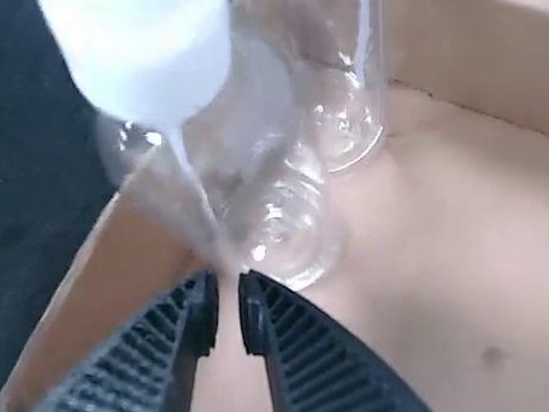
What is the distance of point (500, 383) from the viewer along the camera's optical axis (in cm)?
15.1

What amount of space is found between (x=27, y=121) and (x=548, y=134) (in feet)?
0.621

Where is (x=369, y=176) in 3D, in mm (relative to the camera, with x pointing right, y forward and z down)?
(31, 179, -10)

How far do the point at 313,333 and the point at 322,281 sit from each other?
6.7cm

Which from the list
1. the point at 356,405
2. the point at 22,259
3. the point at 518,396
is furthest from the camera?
the point at 22,259

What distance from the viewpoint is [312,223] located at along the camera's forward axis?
17.8cm

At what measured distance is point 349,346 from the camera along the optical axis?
101 mm

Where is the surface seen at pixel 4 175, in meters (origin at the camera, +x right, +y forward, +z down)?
(-0.103, 0.210, -0.012)

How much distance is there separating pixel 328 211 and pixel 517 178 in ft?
0.197

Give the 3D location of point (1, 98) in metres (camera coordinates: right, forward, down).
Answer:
(-0.109, 0.222, -0.043)

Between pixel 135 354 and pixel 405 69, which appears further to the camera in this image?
pixel 405 69

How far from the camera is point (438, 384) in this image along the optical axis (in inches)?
6.08

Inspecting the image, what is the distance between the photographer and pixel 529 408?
0.148 meters

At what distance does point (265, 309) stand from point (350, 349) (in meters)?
0.021

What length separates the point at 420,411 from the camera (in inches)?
3.43

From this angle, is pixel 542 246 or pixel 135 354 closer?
pixel 135 354

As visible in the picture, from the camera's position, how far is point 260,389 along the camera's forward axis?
0.540 feet

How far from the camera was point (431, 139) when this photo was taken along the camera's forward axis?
0.588ft

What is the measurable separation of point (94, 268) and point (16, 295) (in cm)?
5.9

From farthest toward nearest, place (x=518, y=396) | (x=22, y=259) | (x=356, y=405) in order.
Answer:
1. (x=22, y=259)
2. (x=518, y=396)
3. (x=356, y=405)

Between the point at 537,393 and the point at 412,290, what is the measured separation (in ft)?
0.143

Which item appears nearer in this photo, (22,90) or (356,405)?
(356,405)

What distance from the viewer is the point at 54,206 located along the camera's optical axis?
20.2 centimetres
